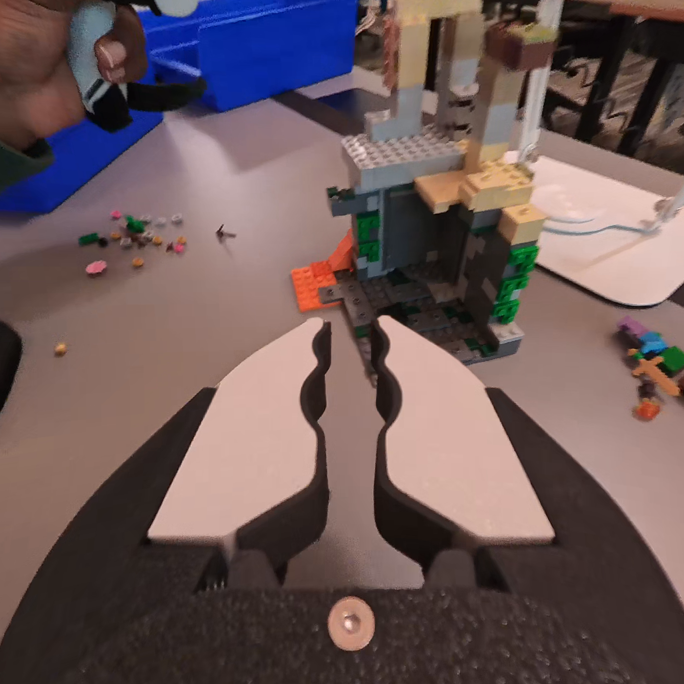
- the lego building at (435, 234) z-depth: 29 centimetres
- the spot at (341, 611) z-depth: 5 centimetres
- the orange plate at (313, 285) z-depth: 31 centimetres
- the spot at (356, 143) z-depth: 25 centimetres
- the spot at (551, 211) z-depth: 34 centimetres
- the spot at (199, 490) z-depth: 7 centimetres
